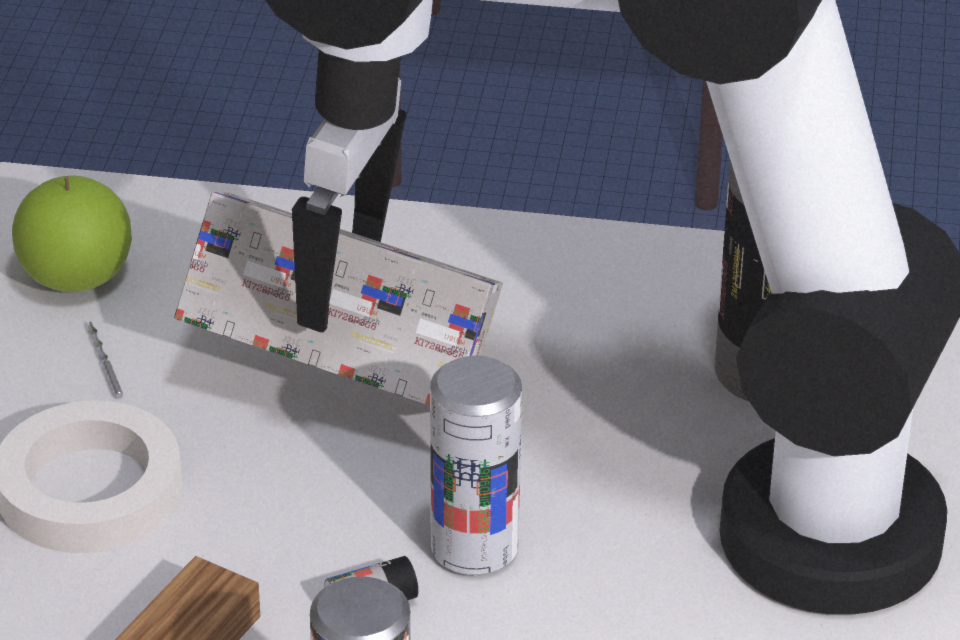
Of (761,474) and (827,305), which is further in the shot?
(761,474)

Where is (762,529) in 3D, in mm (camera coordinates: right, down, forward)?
(168, 124, 1725)

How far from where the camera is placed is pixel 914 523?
1.73 meters

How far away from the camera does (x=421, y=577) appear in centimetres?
174.1

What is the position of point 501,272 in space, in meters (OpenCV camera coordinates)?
(0.015, -0.032, 1.973)

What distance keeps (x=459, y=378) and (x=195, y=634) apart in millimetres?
211

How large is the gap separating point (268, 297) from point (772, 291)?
346 millimetres

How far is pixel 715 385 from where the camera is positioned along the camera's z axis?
6.173ft

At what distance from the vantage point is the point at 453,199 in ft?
11.37

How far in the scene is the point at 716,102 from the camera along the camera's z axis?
1.58 meters

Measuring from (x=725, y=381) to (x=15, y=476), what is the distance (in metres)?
0.46

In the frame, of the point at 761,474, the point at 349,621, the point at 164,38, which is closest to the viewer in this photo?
the point at 349,621

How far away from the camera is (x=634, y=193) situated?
3.48 meters

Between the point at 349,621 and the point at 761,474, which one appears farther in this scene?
the point at 761,474

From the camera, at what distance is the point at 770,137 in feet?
5.12

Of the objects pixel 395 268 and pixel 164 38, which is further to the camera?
pixel 164 38

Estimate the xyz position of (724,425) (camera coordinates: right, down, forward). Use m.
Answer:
(0.156, 0.067, 1.851)

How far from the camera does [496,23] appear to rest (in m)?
3.76

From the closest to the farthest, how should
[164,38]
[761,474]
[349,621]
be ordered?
1. [349,621]
2. [761,474]
3. [164,38]

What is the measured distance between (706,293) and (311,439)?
30.0 cm

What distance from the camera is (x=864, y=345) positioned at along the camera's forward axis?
5.232 feet

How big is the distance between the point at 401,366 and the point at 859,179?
0.35 meters

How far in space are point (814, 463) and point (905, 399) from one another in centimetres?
9.7
